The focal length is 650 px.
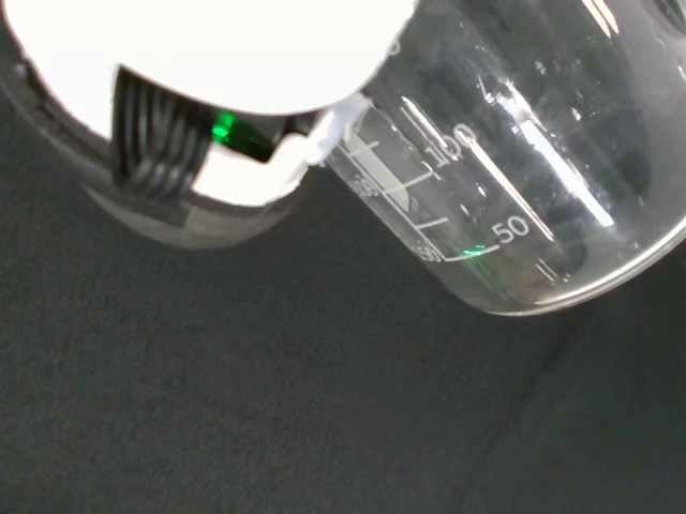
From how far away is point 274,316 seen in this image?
28.3cm

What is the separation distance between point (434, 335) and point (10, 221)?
0.611 feet

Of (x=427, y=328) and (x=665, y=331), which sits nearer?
(x=427, y=328)

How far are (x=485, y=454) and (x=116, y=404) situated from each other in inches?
7.17

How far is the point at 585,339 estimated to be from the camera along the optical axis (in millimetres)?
343

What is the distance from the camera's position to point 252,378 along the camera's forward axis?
0.285m

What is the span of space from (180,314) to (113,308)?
1.02 inches

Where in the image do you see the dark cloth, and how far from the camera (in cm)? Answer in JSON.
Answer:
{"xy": [236, 407], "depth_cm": 28.5}

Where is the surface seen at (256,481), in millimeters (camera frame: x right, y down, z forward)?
(-40, 100, 295)

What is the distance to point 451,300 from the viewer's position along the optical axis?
311 millimetres

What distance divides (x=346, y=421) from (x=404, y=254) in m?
0.083

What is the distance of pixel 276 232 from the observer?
0.276 metres

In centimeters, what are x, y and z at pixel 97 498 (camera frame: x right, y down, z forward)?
(-10.3, 9.9, 27.2)

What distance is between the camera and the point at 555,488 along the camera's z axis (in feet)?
1.166

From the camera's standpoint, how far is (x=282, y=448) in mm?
296

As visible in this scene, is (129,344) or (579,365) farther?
(579,365)

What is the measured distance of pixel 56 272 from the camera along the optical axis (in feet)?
0.820

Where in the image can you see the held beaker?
[515,182]

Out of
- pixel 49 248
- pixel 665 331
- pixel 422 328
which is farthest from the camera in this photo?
pixel 665 331
